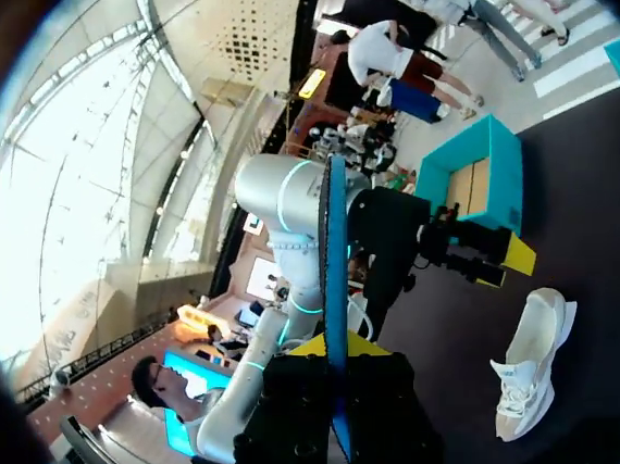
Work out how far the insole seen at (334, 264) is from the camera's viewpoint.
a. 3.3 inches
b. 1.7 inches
a.
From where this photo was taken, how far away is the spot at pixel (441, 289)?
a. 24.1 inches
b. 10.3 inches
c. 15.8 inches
a.
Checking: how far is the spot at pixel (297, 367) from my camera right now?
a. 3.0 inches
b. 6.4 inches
a.
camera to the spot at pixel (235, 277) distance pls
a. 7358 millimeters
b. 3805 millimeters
a.
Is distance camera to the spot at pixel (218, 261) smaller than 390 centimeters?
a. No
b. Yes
a.
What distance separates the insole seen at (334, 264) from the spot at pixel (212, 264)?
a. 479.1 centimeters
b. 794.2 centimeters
b.
